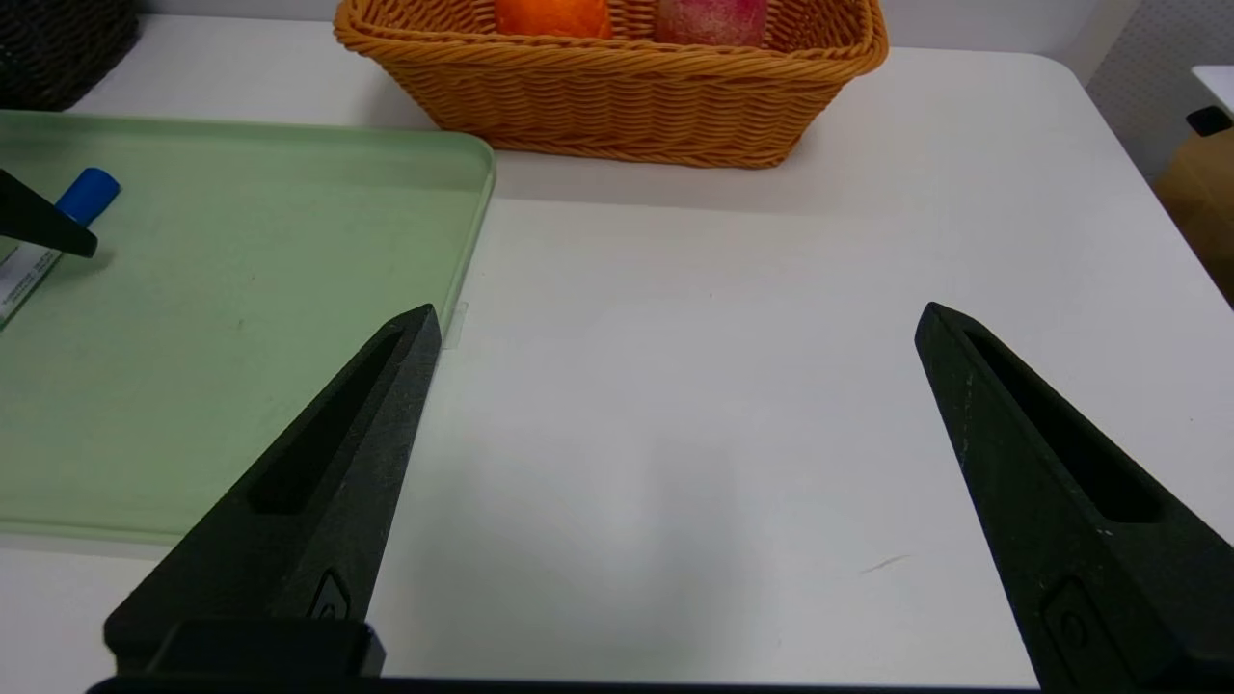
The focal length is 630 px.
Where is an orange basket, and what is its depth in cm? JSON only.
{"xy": [636, 99], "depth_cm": 34.6}
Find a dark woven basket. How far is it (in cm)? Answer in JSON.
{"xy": [66, 37], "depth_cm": 42.4}
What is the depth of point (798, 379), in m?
0.298
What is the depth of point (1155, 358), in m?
0.311
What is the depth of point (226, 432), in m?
0.273
